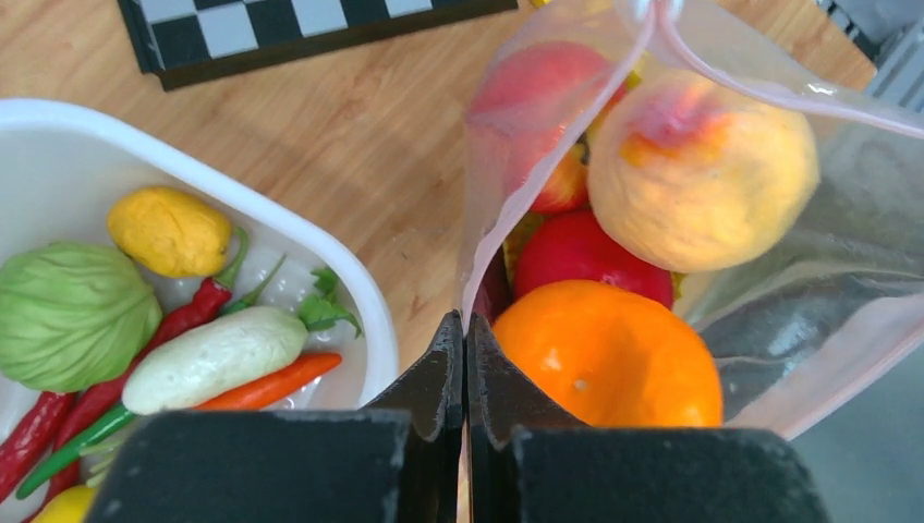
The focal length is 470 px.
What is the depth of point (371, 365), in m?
0.269
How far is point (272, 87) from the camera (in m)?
0.401
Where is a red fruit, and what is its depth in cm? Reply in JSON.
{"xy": [588, 256], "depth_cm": 18.1}
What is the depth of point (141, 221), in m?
0.331
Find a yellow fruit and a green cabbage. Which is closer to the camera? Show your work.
Yellow fruit: pixel (169, 231), depth ~ 33.3 cm
Green cabbage: pixel (71, 311), depth ~ 29.0 cm
Comparison: 29.0 < 33.3
Answer: green cabbage
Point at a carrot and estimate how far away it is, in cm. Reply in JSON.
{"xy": [278, 381], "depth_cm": 37.1}
